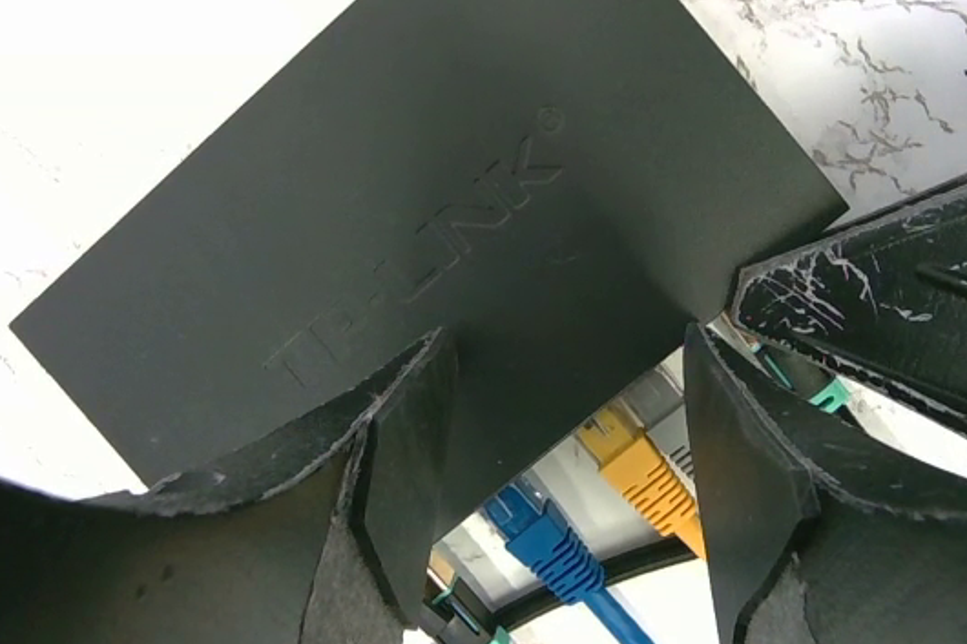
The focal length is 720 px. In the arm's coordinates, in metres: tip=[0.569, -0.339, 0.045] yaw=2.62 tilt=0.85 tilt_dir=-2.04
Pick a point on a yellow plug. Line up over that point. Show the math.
Yellow plug: at (639, 471)
Spot straight below the gripper: (567, 342)
Gap right in the picture: about 0.016 m
Gap up in the picture: about -0.031 m
Picture right, in the arm's axes = (cos(yaw), sin(yaw)) = (cos(2.62), sin(2.62)) = (-0.867, 0.498)
Picture up, in the arm's axes = (-sin(yaw), cos(yaw)) = (-0.498, -0.867)
Move = gap right * picture right + gap up * picture up = 0.016 * (-0.867, 0.498) + (-0.031) * (-0.498, -0.867) = (0.002, 0.035) m
Goal = tip + move = (0.569, -0.339) + (0.002, 0.035) = (0.571, -0.304) m
Length of the move = sqrt(0.002^2 + 0.035^2) = 0.035 m
Lined up to begin with (within 0.02 m)? 0.035 >= 0.02, so no
